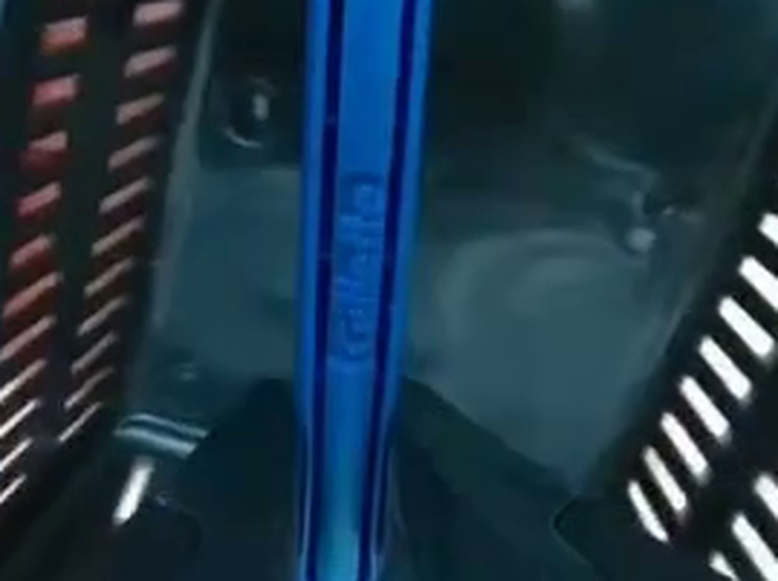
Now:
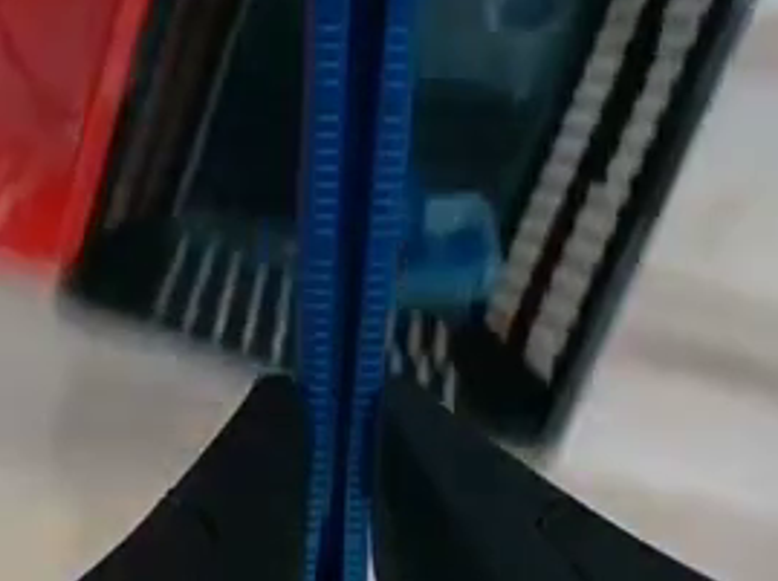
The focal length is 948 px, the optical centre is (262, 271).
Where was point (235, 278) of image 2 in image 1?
hidden
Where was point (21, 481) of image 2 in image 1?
out of view
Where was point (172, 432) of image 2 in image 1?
out of view
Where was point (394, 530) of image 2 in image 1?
on the gripper
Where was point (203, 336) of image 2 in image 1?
out of view
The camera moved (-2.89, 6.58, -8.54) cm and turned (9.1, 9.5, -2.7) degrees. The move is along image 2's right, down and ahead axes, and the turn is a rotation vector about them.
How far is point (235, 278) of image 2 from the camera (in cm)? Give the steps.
In image 1: hidden, so can't triangulate
Estimated depth ≈ 22.9 cm
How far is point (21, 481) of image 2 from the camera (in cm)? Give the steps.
In image 1: out of view, so can't triangulate
Estimated depth ≈ 26.5 cm
